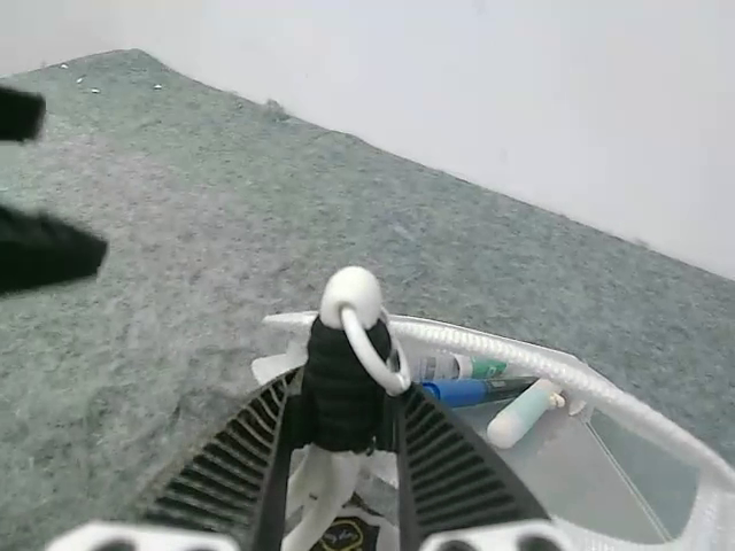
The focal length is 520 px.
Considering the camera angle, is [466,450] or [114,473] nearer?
[466,450]

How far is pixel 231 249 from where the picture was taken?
14.56 inches

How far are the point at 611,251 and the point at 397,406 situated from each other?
1.171 ft

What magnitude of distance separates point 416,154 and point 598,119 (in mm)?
174

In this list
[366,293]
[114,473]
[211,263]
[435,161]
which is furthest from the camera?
[435,161]

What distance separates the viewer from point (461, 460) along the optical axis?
9.4cm

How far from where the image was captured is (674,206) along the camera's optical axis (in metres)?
0.42

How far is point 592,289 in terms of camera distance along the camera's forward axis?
0.38m

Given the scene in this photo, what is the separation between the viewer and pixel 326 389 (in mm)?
119

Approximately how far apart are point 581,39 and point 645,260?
178 mm

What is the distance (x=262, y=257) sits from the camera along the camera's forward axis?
36.6 cm

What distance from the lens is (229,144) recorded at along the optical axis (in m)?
0.50

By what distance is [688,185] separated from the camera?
1.329ft

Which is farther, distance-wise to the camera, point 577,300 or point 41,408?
point 577,300

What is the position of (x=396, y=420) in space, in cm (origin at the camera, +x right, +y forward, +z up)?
(0.4, 11.3, -3.2)

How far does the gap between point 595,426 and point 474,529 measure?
23.9 cm

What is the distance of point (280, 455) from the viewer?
0.10 metres

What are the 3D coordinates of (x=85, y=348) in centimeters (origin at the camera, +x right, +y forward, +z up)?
(-16.6, 29.5, -4.1)

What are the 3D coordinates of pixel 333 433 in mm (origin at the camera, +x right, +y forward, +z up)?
(-10, 122, -37)

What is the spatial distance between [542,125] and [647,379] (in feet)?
0.76

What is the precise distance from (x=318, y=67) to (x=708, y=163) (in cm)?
37.0

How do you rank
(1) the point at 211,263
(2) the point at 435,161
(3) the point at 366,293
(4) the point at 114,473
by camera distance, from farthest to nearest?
(2) the point at 435,161
(1) the point at 211,263
(4) the point at 114,473
(3) the point at 366,293

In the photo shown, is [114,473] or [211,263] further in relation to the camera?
[211,263]
